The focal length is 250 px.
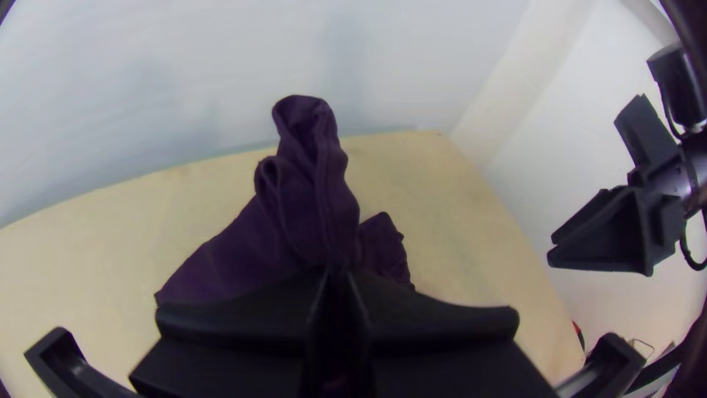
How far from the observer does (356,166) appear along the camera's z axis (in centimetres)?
42.7

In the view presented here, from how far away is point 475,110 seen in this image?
2.660 ft

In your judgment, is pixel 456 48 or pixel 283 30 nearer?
pixel 283 30

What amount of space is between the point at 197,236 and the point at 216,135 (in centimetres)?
18.3

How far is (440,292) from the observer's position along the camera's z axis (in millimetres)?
325

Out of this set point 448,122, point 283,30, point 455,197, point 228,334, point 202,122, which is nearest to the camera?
point 228,334

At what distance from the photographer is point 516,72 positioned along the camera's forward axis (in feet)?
2.023

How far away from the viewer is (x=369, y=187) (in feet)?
1.337

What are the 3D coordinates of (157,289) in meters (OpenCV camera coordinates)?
(-0.204, 0.098, 0.228)

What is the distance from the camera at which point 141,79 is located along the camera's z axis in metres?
0.231

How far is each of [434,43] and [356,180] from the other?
37.2 centimetres

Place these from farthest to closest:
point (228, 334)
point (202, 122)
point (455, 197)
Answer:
point (455, 197) → point (202, 122) → point (228, 334)

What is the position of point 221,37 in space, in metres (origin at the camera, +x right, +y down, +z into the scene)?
(-0.150, -0.219, 0.256)

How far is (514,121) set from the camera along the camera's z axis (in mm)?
719

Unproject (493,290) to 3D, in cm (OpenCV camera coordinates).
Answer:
(26.6, 14.5, 35.0)

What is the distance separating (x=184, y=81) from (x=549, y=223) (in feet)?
3.794

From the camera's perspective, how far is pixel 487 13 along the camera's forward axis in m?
0.420

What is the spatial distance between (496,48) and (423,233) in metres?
0.662

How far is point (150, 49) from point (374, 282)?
35.1 cm

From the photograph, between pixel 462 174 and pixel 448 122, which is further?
pixel 448 122

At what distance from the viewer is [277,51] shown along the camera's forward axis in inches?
12.60

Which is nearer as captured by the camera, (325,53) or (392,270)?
(392,270)

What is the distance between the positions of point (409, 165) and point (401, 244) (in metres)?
0.203
